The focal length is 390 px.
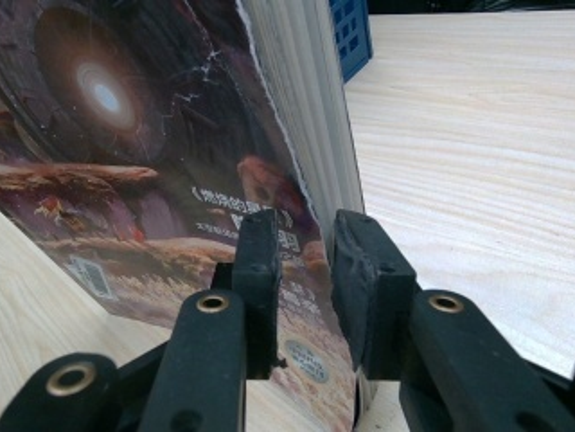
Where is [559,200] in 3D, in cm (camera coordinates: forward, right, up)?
(23.9, 16.2, 0.9)

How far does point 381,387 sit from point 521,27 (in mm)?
392

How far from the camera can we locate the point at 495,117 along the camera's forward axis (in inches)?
12.15

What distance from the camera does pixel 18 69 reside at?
0.352 ft

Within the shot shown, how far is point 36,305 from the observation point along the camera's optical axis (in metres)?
0.288

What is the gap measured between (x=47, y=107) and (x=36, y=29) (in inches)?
1.38

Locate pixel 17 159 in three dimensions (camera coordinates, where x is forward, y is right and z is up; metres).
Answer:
(0.165, -0.118, 0.025)

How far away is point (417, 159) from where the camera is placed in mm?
298

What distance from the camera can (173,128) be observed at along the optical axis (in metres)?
0.095

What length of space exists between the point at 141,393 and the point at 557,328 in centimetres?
19.8

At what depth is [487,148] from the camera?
287mm

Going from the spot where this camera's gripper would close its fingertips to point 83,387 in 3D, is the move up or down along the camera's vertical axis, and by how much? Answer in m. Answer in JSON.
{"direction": "down", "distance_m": 0.018}

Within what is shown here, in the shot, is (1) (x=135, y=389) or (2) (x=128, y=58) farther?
(2) (x=128, y=58)

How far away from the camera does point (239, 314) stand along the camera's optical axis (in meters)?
0.067

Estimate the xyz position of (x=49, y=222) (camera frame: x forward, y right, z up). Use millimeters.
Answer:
(197, -124, -3)

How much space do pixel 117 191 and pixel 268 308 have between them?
10.3 centimetres

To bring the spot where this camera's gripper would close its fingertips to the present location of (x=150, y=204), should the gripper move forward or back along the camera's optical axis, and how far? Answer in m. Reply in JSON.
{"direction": "forward", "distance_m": 0.032}

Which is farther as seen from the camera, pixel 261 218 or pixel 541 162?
pixel 541 162

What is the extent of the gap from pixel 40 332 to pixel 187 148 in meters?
0.246

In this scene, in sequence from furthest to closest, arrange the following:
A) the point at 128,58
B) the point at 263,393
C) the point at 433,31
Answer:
the point at 433,31
the point at 263,393
the point at 128,58

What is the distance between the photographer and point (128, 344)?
241 millimetres

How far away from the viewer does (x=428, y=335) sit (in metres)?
0.065

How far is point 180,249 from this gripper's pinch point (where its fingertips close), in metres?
0.071

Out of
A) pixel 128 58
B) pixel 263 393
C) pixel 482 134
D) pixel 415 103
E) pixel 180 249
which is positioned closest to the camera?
pixel 128 58

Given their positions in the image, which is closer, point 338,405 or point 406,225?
point 338,405

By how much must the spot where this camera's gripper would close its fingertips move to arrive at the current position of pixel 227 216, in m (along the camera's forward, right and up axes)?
(0.004, -0.022, 0.006)

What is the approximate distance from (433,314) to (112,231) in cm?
15.4
